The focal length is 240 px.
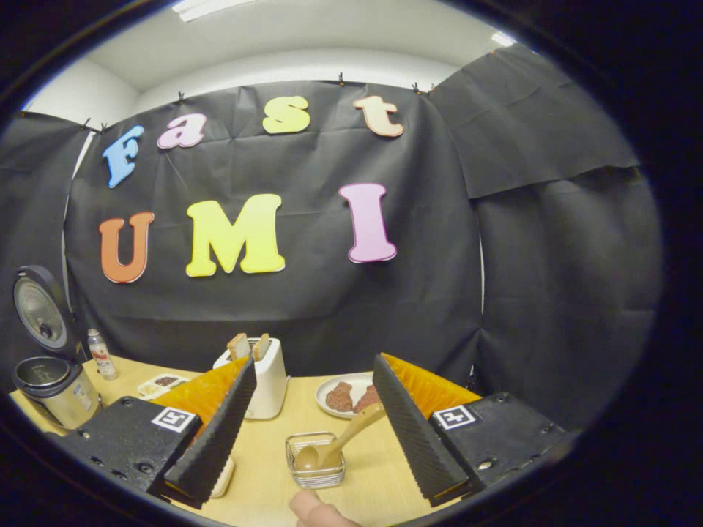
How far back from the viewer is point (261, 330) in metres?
0.691

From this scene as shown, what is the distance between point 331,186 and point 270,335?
2.005ft

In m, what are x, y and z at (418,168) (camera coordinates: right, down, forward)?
(0.278, -0.418, 0.838)

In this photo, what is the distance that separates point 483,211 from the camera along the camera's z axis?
31.80 inches

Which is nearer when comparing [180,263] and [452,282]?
[180,263]

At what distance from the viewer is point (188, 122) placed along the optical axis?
67.0cm

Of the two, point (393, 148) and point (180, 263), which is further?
point (393, 148)

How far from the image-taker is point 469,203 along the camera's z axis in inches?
34.08

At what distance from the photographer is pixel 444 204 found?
0.839 m

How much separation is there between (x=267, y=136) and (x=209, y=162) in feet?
0.844

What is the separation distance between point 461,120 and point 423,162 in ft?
1.141

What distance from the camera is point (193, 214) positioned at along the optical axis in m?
0.676

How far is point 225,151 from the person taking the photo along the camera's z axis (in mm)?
717

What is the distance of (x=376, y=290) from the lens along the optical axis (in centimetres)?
76.5

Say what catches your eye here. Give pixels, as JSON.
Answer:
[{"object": "chopstick holder", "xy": [319, 479]}, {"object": "wooden spoon", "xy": [344, 439]}]

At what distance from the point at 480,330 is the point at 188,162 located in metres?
1.384

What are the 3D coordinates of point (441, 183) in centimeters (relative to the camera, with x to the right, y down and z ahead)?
(37.0, -35.7, 84.9)
